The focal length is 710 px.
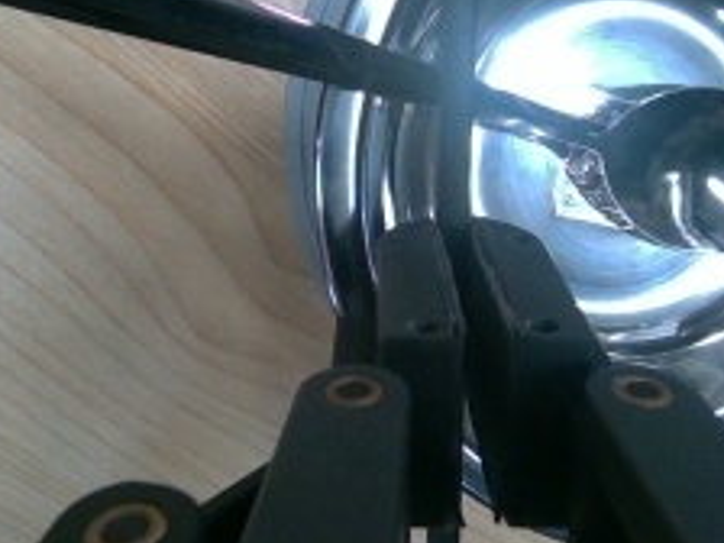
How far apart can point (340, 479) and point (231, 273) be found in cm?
10.9

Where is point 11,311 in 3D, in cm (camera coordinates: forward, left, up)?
(16.3, 8.0, -0.9)

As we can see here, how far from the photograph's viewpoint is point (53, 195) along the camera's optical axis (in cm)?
15.7

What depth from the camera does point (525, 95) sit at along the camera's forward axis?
0.14 metres

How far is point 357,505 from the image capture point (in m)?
0.06

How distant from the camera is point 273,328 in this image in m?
0.17

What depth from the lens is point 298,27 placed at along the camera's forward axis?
0.08 meters

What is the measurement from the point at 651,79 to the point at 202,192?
0.10 metres

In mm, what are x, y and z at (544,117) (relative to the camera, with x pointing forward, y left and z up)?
(136, -36, 30)

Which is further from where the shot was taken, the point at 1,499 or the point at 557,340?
the point at 1,499

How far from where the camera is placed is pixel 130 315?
0.17 meters

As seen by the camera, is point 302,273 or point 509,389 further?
point 302,273

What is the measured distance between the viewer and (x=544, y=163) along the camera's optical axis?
153 millimetres

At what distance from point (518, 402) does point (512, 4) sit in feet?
0.28

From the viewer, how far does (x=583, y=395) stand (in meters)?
0.07

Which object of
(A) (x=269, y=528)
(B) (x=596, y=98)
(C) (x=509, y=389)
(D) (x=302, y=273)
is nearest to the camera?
(A) (x=269, y=528)

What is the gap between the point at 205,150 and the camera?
0.16 meters

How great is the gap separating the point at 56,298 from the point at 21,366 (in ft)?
0.06

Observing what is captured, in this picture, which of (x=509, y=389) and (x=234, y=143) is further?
(x=234, y=143)

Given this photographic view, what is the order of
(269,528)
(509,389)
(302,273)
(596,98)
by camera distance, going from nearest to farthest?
(269,528) < (509,389) < (596,98) < (302,273)

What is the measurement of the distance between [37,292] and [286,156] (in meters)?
0.06

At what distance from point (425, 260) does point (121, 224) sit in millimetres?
93

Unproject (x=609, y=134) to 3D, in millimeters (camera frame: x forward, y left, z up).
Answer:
(133, -48, 27)
